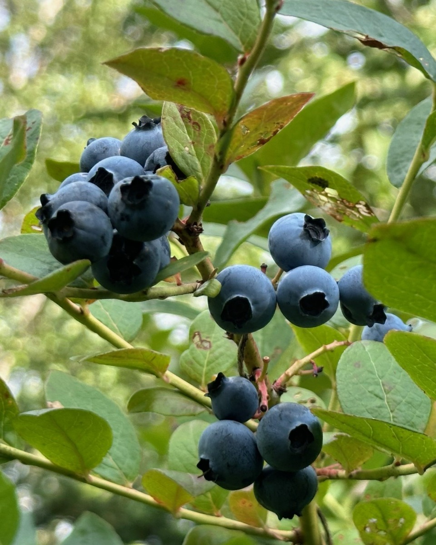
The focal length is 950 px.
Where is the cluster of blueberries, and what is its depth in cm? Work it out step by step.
Location: (297, 285)
Endpoints: (217, 279), (410, 326)
Apparent span = √((410 − 217)² + (326 − 279)²) = 199 px
Real span ≈ 4.2 cm
Distance = focal length × real span / apparent span = 950 × 4.2 / 199 = 20.1 cm
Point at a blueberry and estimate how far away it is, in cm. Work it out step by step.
Location: (229, 455)
Endpoints: (213, 422), (245, 486)
Apparent span = √((245 − 213)² + (486 − 422)²) = 72 px
Real span ≈ 1.5 cm
Distance = focal length × real span / apparent span = 950 × 1.5 / 72 = 19.8 cm
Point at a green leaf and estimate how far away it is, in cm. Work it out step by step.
Location: (179, 78)
Endpoints: (108, 60), (232, 96)
Apparent span = √((232 − 108)² + (96 − 60)²) = 129 px
Real span ≈ 2.3 cm
Distance = focal length × real span / apparent span = 950 × 2.3 / 129 = 16.9 cm
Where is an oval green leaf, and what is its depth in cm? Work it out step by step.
Location: (67, 437)
Endpoints: (13, 420), (108, 449)
Apparent span = √((108 − 13)² + (449 − 420)²) = 99 px
Real span ≈ 2.2 cm
Distance = focal length × real span / apparent span = 950 × 2.2 / 99 = 21.1 cm
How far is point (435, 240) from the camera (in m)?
0.15
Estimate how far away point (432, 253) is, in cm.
15.5
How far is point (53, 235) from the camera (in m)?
0.17
